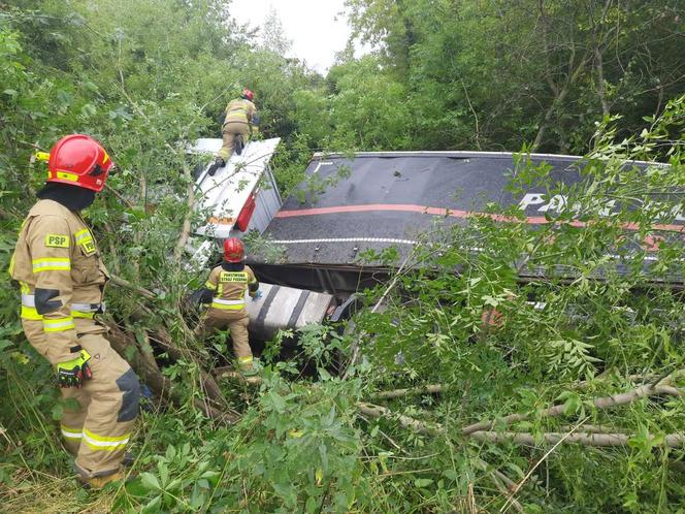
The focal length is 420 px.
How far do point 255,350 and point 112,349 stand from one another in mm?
1859

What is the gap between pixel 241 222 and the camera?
457 centimetres

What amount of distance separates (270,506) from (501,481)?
1.00 m

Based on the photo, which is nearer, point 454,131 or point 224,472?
point 224,472

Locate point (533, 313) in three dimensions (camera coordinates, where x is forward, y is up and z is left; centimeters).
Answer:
(174, -23, -78)

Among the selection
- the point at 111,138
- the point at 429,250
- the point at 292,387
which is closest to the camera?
the point at 292,387

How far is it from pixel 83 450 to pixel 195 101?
5.10m

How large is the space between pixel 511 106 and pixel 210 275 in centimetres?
559

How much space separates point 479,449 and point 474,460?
172 millimetres

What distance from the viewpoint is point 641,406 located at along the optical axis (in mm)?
1345

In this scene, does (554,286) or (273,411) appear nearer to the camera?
(273,411)

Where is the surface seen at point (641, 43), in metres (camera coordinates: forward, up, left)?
(5.66, 2.84, -3.98)

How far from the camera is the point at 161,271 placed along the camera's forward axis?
270 cm

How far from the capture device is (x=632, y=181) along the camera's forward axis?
6.00ft

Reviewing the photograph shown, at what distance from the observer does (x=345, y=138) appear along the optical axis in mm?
6520

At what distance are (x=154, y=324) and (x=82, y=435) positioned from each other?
68 centimetres

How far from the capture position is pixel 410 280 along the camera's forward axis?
2.19 meters

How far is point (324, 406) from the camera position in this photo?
4.95 feet

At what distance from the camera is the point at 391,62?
33.6 ft

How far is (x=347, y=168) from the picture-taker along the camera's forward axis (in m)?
4.83

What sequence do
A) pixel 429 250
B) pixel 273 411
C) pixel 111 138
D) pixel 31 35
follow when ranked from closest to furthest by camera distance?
1. pixel 273 411
2. pixel 429 250
3. pixel 111 138
4. pixel 31 35

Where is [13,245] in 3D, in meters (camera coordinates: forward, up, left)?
(2.25, 0.06, 1.74)

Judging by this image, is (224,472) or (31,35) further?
(31,35)
